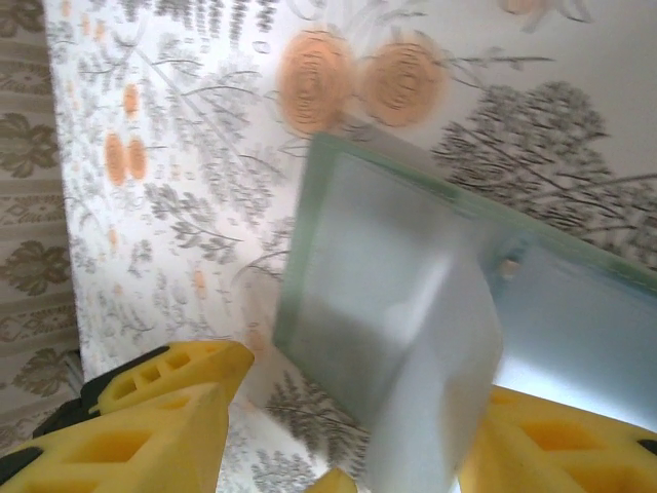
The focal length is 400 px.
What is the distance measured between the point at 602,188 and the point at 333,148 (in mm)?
90

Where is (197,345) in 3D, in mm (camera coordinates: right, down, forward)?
(-62, 46, 186)

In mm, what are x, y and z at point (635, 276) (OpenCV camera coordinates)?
(73, 7, 95)

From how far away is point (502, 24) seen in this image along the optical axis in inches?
4.23

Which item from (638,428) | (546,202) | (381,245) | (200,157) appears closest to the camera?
(638,428)

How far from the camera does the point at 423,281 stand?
0.135 meters

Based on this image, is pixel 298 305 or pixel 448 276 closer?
pixel 448 276

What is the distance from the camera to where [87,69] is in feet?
1.038

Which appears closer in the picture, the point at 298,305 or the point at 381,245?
the point at 381,245

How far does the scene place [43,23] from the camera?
0.420m

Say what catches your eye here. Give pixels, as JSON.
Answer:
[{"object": "card", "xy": [441, 401]}]

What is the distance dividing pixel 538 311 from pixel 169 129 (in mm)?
220

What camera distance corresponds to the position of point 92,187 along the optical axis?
0.350m

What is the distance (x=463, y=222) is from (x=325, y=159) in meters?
0.062

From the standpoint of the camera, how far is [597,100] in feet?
0.314

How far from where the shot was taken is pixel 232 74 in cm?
19.1

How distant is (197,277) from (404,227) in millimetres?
153

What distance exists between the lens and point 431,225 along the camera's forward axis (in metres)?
0.130
